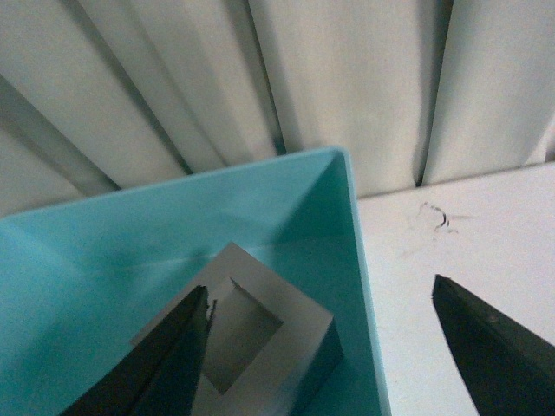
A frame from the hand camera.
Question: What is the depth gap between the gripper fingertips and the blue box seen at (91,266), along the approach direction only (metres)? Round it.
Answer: 0.22

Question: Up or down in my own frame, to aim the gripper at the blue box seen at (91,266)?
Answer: down

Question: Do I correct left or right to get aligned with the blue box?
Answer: left

